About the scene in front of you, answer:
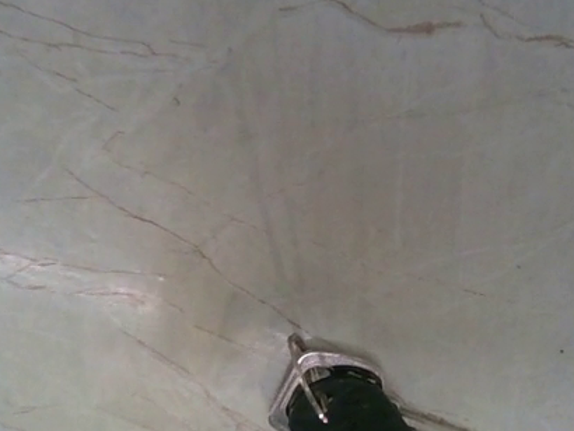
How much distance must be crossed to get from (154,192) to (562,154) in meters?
0.076

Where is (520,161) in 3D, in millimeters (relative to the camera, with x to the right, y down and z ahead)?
(43, -10, 102)

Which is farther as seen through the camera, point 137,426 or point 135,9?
point 137,426

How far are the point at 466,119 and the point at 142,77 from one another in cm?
5.8

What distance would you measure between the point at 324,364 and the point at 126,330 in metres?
0.041

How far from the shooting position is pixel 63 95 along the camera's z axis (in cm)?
9.9

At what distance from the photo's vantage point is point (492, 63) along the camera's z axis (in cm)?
9.8

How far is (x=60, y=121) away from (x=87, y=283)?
3.1cm

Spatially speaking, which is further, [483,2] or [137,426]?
[137,426]

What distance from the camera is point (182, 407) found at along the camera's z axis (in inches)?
4.56

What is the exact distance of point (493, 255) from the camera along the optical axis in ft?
0.351

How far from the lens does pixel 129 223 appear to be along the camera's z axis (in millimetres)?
105

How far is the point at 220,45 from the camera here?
0.317 feet

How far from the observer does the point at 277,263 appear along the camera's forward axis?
107 mm

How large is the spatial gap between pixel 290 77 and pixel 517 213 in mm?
50

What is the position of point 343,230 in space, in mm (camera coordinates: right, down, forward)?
(11, 3, 105)

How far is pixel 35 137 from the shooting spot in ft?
0.330

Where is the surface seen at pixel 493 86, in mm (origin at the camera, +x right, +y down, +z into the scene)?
(36, -23, 99)

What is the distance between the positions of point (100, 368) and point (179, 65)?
2.50 inches

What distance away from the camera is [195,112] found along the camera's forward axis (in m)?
0.100
